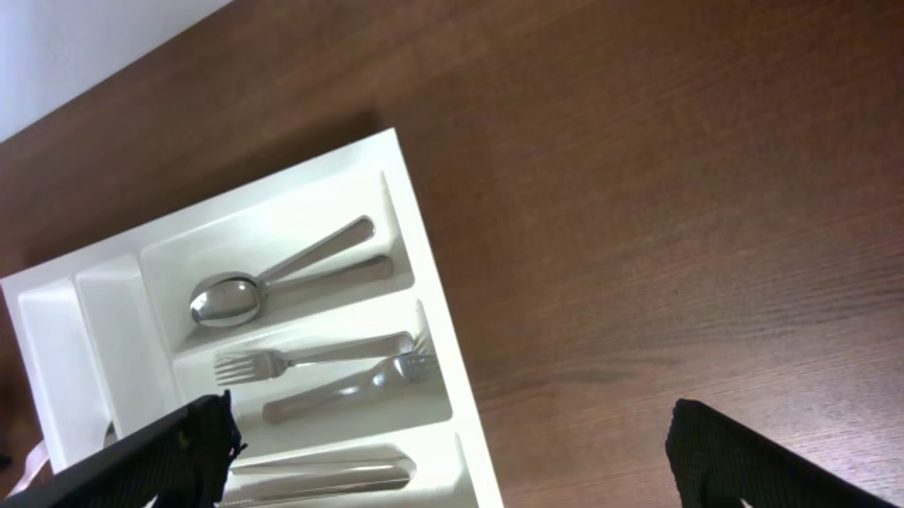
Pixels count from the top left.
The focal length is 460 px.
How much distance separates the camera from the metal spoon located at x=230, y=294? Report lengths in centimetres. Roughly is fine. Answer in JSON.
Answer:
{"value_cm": 41}
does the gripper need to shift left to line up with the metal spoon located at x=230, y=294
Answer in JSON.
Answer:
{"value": true}
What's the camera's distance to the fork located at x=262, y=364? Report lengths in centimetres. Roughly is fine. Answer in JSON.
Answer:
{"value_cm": 42}
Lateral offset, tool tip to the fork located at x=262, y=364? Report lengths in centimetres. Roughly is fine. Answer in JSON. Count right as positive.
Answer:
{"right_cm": -17}
